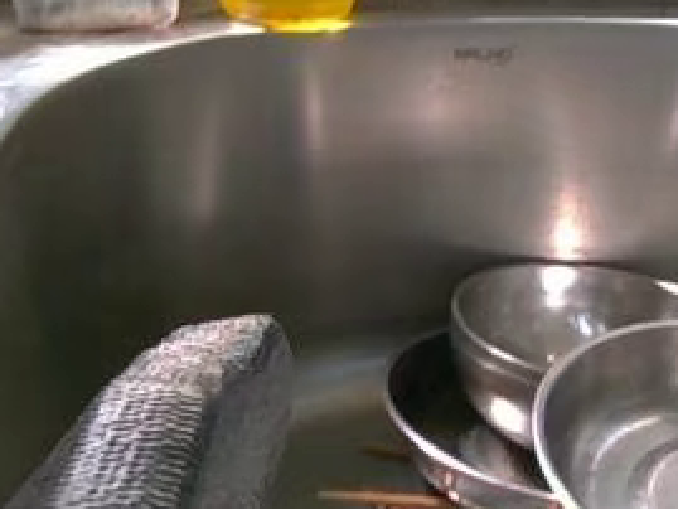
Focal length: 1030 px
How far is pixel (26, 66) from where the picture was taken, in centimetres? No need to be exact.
43
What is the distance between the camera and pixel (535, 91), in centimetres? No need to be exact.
53
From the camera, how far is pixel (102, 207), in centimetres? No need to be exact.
43
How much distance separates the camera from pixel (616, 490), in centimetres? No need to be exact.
37
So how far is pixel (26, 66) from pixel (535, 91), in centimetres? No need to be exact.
25
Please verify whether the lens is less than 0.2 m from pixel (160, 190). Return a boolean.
False
